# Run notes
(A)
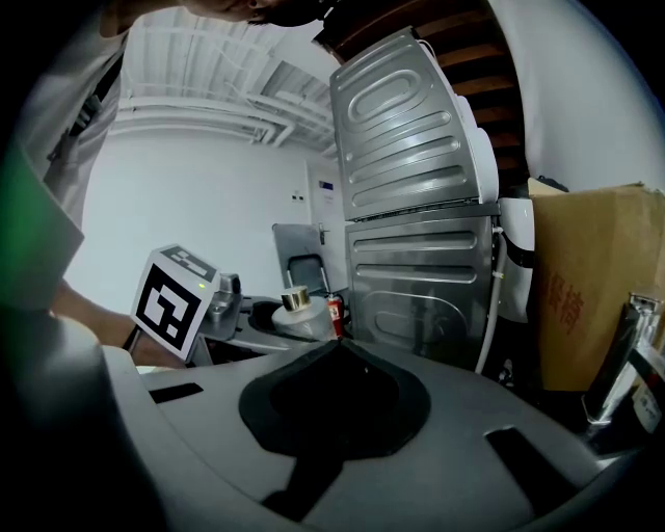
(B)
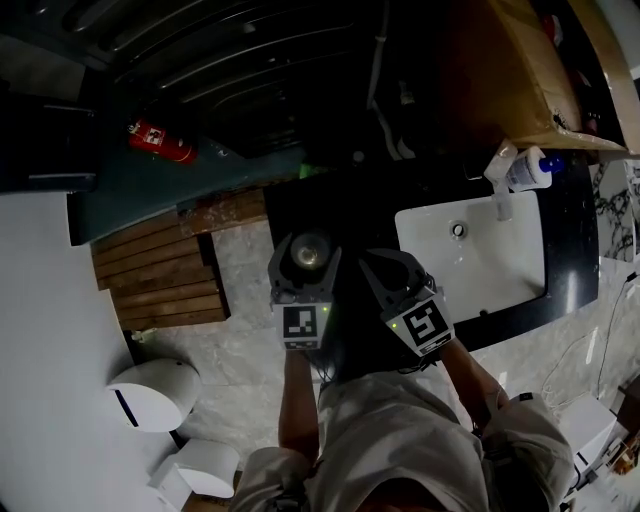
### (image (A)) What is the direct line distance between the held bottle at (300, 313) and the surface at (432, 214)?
42.8 centimeters

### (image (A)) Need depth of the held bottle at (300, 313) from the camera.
15.0 centimeters

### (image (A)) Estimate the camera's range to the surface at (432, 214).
38.8 centimeters

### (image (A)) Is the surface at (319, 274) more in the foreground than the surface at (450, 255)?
nope

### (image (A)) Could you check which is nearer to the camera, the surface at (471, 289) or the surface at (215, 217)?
the surface at (471, 289)

